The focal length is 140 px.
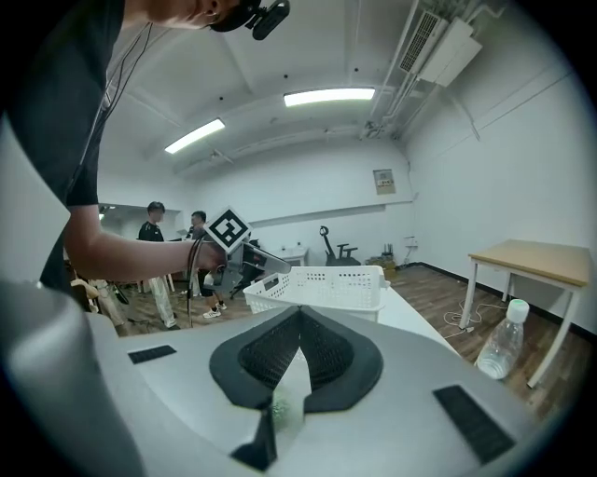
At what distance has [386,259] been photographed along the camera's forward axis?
258.5cm

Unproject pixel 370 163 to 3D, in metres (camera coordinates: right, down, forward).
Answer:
(1.516, -1.611, 2.657)

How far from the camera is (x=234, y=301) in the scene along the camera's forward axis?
232.8cm

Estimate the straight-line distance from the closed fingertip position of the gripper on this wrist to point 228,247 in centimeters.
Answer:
17.5

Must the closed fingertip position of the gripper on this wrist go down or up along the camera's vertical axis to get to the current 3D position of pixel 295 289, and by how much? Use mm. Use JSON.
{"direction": "down", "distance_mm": 159}

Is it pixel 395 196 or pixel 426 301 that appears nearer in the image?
pixel 426 301

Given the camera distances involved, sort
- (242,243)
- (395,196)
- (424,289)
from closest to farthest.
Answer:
(242,243) < (424,289) < (395,196)

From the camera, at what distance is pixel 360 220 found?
282.1 centimetres

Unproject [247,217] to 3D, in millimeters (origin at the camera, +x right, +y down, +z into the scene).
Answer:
(-1199, -470, 3090)

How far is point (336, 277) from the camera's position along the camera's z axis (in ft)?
1.583

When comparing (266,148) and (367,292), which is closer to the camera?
(367,292)

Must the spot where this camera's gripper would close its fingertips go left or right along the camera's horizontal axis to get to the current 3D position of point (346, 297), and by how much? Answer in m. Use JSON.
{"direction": "right", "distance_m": 0.171}

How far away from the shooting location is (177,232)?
316.3cm

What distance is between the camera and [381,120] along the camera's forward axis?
2.051 metres

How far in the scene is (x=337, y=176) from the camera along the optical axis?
2777 mm

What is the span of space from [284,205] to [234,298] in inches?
84.13

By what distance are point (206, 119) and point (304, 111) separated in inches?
69.24

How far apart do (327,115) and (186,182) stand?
393.0 centimetres

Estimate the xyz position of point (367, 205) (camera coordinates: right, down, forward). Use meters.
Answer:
(1.405, -0.681, 2.738)

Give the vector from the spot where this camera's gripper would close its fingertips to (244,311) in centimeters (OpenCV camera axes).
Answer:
(-85.7, 109.5, 187.1)

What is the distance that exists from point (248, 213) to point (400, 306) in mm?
3161

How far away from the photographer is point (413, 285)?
1878mm

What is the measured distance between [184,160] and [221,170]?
1.047 m

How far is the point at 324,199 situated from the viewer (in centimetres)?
285.4

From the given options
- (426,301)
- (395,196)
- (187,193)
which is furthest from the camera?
(187,193)

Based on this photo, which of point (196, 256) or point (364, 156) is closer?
point (196, 256)

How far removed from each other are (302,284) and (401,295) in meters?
1.955
